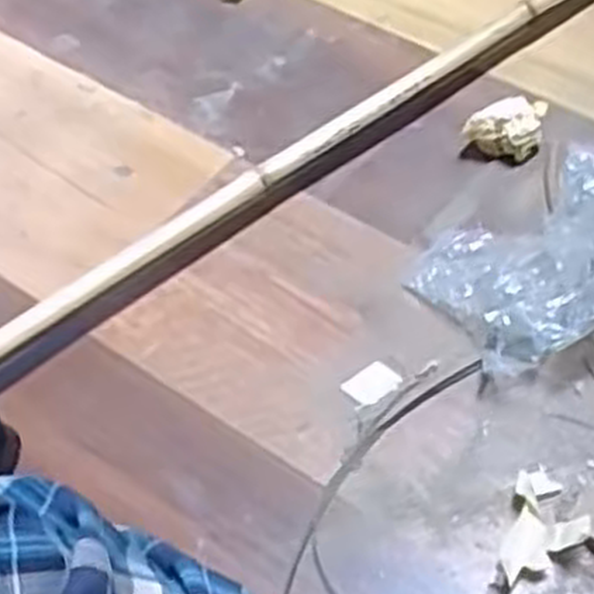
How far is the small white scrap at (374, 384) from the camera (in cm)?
71.0
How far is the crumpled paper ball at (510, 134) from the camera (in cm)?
82.3
